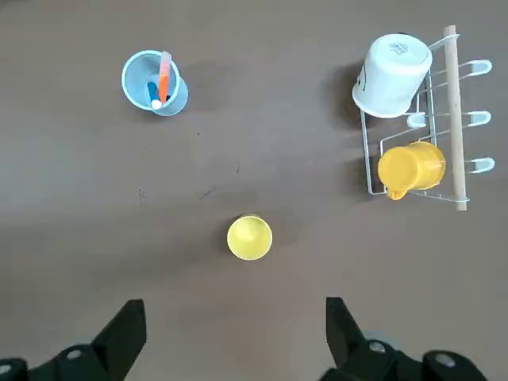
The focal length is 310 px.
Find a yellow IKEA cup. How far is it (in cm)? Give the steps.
Position in the image: (415, 166)
Edge pixels: (381, 179), (443, 156)
Apparent size = √((443 − 381)² + (179 − 156)²) = 66 px
Real size ≈ 9.5 cm
Distance = focal length × real size ÷ apparent size = 310 × 9.5 ÷ 66 = 44.6 cm
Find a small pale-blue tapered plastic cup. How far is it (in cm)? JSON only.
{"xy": [140, 71], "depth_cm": 49.6}
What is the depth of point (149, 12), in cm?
54.8
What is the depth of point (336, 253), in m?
0.605
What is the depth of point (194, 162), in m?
0.582
